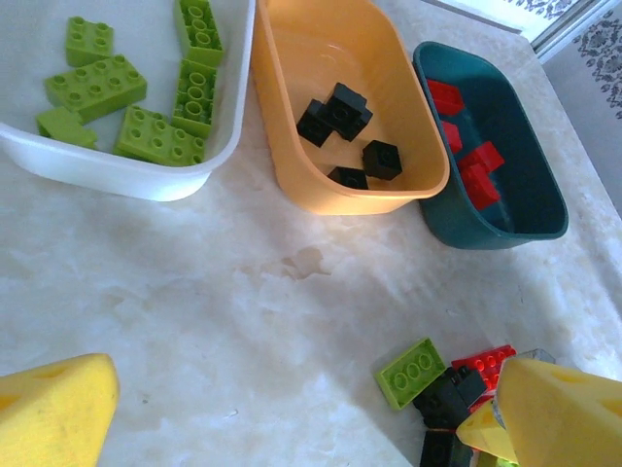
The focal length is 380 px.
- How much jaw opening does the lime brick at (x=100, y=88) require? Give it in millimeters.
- 37mm
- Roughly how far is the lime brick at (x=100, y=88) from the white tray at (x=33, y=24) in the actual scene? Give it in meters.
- 0.075m
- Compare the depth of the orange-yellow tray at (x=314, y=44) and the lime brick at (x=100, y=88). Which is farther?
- The orange-yellow tray
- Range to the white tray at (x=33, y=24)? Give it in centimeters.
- 28.6cm
